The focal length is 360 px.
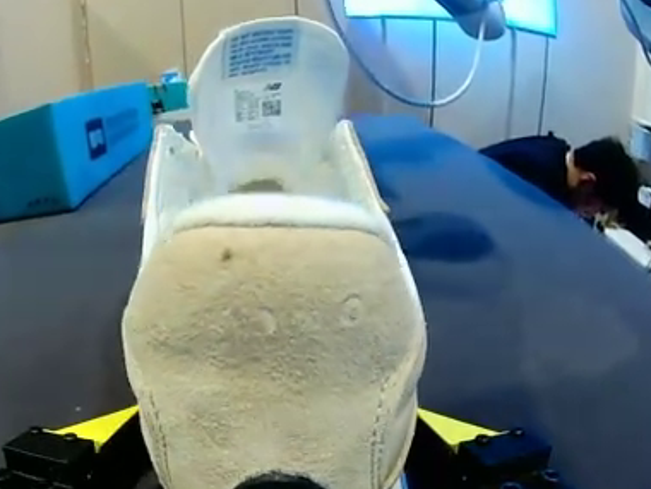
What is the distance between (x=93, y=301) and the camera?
0.217 metres

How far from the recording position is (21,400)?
0.433 ft

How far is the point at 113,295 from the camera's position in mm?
224

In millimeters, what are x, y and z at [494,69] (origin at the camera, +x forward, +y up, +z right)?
(1772, 1020, 1002)

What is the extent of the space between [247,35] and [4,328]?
250mm

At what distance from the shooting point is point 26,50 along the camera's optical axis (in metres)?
1.544

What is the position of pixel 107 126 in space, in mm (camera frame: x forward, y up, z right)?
(456, 188, -322)

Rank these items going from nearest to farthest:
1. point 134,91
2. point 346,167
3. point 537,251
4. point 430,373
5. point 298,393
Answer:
point 298,393
point 346,167
point 430,373
point 537,251
point 134,91

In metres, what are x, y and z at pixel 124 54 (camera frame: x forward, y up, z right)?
(2.058, 1.418, -1.380)

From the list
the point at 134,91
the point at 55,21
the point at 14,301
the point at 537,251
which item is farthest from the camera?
the point at 55,21

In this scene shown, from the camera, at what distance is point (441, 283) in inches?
9.92

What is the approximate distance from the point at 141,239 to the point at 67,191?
164 mm

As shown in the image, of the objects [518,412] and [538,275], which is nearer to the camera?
[518,412]

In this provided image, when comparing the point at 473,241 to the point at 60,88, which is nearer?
the point at 473,241

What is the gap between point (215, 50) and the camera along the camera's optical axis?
5.02 inches

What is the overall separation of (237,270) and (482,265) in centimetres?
27.1

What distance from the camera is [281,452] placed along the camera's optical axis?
0.053 meters

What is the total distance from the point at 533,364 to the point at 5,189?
0.573 meters

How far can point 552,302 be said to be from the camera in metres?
0.235

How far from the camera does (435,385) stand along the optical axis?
0.171m

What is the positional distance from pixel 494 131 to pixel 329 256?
7.509ft

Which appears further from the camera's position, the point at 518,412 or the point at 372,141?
the point at 372,141

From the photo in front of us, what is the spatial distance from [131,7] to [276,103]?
8.886 ft
